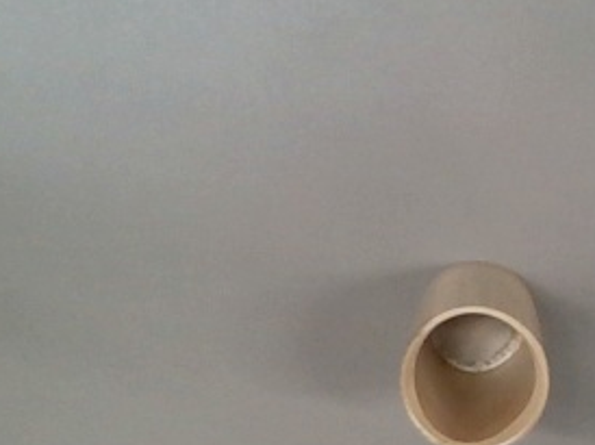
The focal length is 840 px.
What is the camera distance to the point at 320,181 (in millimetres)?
564

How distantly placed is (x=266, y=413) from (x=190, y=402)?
0.182ft

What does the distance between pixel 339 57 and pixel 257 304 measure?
0.580ft

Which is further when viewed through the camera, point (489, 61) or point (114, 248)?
point (114, 248)

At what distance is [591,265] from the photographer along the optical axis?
0.533 meters

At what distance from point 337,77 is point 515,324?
21.1cm

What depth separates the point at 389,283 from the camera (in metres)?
0.565

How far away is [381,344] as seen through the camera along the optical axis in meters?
0.573

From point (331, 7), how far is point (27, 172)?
0.783ft

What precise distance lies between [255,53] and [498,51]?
0.514 ft

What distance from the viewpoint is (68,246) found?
61.1 centimetres

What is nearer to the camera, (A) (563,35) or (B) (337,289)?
(A) (563,35)

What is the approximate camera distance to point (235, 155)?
1.881 feet

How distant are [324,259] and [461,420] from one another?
158mm

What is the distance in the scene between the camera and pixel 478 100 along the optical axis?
532mm

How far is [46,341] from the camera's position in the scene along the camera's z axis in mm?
627

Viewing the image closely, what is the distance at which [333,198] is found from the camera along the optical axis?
1.850 feet

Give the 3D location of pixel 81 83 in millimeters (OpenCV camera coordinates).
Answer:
(-141, -92, 588)

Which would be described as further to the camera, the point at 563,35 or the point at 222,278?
the point at 222,278

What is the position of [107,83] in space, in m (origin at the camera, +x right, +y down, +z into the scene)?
(-0.124, -0.092, 0.584)

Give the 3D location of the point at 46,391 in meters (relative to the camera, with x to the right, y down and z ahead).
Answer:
(-0.180, 0.124, 0.633)
